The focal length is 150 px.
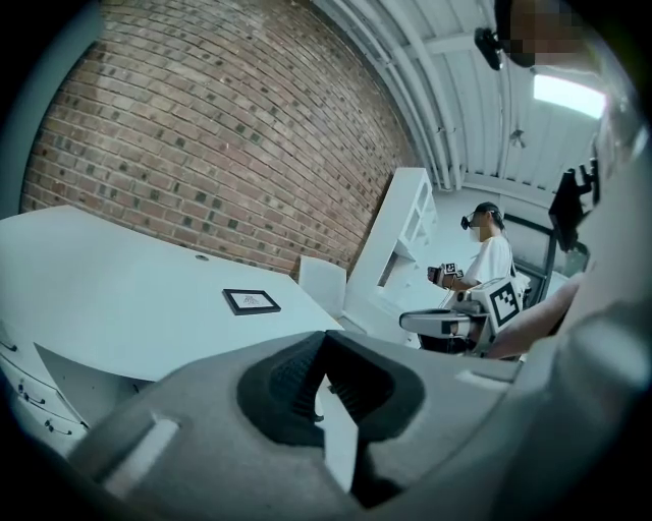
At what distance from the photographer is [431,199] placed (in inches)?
53.20

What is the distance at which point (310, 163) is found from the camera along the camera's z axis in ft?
2.580

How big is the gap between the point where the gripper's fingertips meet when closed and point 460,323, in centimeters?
20.2

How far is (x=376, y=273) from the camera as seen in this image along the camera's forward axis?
112.7 cm

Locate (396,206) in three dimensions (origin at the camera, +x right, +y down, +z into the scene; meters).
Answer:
(0.581, -0.420, 1.148)

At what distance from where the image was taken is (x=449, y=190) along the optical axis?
187.6cm

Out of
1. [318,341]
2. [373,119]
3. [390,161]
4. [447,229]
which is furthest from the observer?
[447,229]

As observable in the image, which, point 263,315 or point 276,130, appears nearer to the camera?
point 263,315

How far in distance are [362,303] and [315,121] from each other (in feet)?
4.108

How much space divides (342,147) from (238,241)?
0.857 m

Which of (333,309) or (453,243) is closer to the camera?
(333,309)

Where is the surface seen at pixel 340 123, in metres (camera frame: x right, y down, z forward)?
(0.100, -0.857, 0.795)

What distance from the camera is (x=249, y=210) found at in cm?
68.2

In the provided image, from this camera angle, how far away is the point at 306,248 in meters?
0.976

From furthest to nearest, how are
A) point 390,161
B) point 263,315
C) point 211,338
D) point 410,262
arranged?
point 410,262, point 390,161, point 263,315, point 211,338

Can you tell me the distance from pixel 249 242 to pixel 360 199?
2.814 ft

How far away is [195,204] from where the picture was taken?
0.521 m

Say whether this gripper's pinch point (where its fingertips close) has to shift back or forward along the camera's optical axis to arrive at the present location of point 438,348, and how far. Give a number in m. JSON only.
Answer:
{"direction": "forward", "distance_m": 0.096}

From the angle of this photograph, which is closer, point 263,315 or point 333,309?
point 263,315

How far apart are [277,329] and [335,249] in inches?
32.88

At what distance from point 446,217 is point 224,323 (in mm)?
2618

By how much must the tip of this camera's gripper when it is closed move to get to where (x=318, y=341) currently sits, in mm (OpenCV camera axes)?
(-13, 5, -12)

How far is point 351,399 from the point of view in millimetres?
75

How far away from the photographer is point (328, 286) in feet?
3.502

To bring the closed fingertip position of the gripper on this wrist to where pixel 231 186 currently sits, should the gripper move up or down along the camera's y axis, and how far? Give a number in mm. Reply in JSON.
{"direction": "up", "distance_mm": 373}

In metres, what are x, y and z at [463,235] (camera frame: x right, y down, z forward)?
(1.861, -0.299, 1.659)

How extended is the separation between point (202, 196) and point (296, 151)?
51.8 cm
